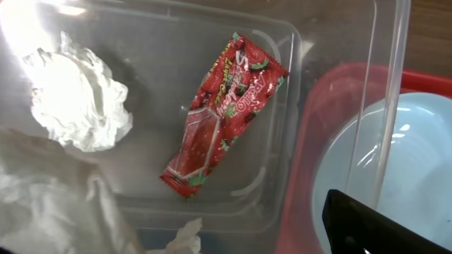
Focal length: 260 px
Does the hand's line of travel pass the red wrapper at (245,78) at a distance of 2 centimetres or less? Return a boolean. False
How far ahead, along the approach direction, is the red wrapper from the gripper fingers? Approx. 13.1 centimetres
